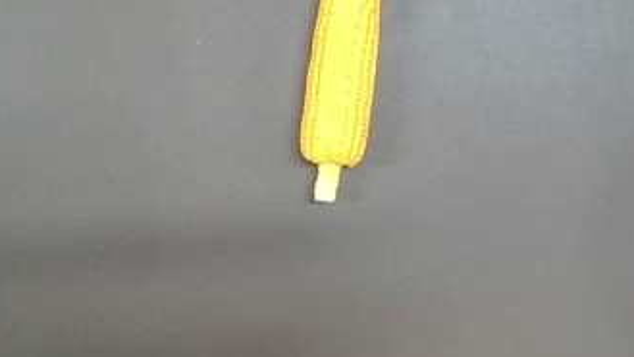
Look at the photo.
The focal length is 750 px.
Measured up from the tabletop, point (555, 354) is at 0.0 centimetres.
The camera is 59.3 centimetres above the tabletop.
